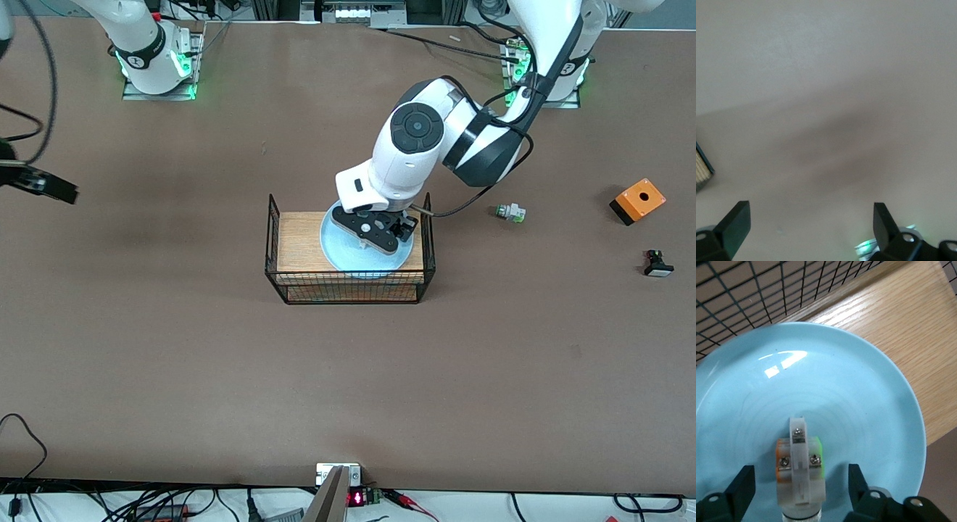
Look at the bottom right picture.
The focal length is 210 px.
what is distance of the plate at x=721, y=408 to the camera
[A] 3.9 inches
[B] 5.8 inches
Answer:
[B]
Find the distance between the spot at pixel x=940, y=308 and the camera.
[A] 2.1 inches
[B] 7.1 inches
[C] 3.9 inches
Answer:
[B]
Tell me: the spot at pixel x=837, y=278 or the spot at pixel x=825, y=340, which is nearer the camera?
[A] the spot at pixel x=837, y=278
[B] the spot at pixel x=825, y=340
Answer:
[B]
